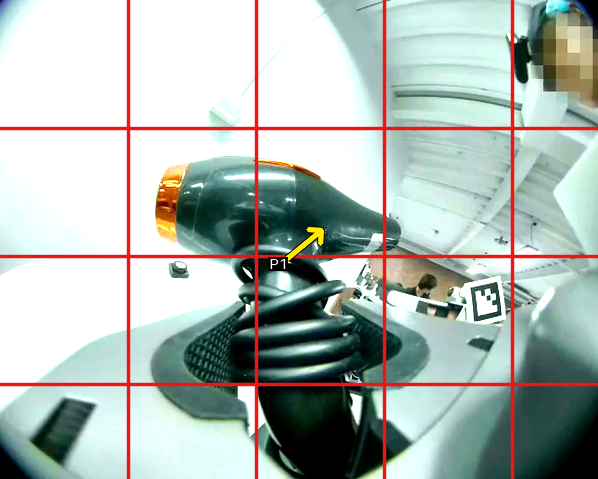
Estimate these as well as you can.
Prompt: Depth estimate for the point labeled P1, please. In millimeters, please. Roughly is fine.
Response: 114 mm

